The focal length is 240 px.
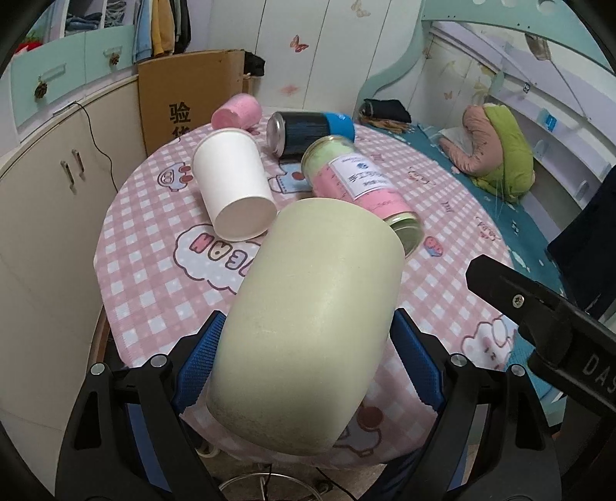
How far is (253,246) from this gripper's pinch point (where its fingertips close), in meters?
0.092

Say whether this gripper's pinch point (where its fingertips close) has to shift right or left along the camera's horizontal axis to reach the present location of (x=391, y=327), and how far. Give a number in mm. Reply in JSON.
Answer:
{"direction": "right", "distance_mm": 42}

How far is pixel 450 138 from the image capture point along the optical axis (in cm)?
129.7

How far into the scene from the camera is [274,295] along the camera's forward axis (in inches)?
3.53

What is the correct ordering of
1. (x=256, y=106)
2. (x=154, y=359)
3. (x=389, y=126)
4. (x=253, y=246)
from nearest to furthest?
(x=154, y=359) → (x=253, y=246) → (x=256, y=106) → (x=389, y=126)

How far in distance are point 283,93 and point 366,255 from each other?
1707 millimetres

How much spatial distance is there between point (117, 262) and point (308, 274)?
0.183m

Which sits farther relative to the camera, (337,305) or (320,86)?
(320,86)

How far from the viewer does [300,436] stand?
0.217ft

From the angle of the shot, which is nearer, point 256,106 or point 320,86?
point 256,106

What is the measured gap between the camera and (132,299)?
0.143 metres

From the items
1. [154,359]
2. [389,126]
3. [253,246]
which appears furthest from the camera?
[389,126]

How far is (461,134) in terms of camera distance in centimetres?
123.0

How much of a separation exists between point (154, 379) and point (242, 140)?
0.654 ft

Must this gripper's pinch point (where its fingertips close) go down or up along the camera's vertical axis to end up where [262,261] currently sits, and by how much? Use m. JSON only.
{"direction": "up", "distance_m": 0.029}

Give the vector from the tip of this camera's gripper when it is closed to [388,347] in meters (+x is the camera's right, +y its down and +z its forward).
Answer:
(0.059, 0.039, 0.027)

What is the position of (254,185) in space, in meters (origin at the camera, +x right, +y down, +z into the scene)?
(-0.042, -0.048, 0.174)

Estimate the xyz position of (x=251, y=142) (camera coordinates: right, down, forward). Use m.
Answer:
(-0.055, -0.101, 0.208)

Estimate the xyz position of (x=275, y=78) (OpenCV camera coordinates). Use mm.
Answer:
(-226, -1158, 1310)

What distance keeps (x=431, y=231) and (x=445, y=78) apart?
6.200 feet

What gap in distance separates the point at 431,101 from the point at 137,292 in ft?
6.863

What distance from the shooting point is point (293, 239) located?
102 mm

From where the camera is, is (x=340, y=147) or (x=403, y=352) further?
(x=340, y=147)

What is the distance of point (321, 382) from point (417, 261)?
0.185 metres

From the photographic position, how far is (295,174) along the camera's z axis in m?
0.287

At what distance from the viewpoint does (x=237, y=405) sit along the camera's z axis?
7.1cm

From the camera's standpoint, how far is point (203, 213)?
217mm
